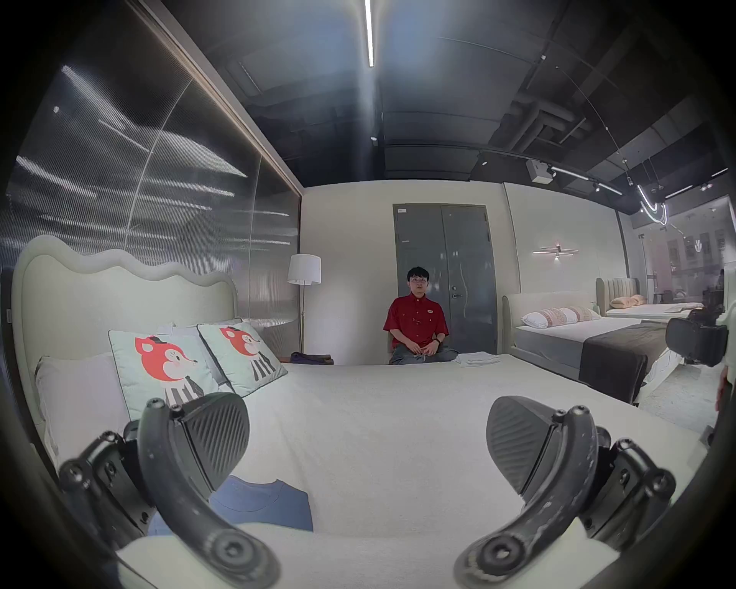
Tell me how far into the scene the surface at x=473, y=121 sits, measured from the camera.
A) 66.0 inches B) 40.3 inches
A

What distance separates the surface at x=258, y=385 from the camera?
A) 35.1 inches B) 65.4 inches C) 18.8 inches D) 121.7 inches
A

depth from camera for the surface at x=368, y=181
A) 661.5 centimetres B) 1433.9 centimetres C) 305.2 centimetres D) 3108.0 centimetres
C

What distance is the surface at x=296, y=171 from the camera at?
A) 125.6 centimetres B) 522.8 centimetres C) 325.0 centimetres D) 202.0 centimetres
C

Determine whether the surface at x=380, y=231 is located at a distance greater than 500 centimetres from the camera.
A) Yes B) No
B

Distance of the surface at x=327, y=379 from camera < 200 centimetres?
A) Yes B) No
A

